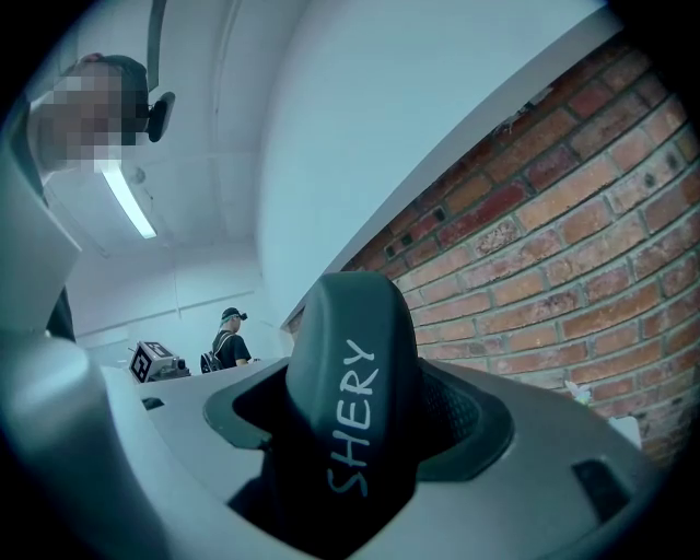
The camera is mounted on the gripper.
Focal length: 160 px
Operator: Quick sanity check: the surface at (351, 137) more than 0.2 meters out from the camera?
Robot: yes
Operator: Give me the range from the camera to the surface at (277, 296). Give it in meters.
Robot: Estimated at 1.683 meters.
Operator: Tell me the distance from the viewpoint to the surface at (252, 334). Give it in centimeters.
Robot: It's 223.3 centimeters away.
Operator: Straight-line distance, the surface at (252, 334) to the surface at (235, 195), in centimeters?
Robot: About 198.8 centimeters, straight-line.
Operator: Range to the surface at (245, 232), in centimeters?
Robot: Depth: 251.4 centimeters.
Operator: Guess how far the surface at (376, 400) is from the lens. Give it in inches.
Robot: 2.5 inches from the camera.
